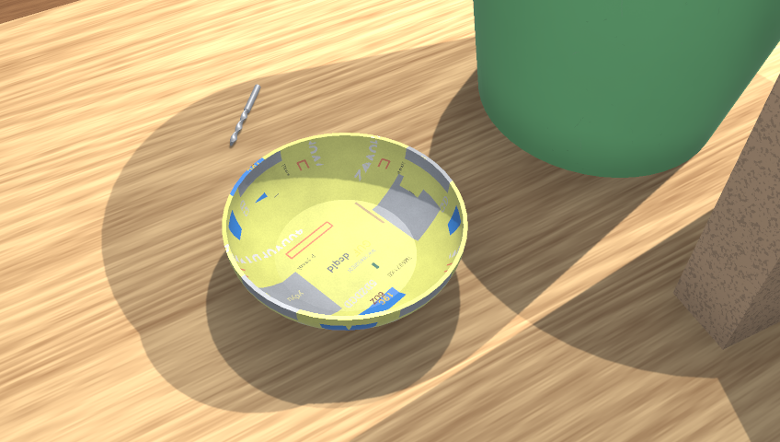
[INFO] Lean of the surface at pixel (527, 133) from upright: 9°
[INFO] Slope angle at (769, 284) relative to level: 90°
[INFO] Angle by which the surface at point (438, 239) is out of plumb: 52°
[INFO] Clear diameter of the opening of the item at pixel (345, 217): 12.7 cm
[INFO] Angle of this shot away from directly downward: 40°
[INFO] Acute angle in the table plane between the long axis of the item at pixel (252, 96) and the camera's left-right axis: 79°
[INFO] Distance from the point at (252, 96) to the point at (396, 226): 14.8 cm
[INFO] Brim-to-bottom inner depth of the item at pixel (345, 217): 3.0 cm
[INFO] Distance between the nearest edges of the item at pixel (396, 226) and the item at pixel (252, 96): 5.7 cm
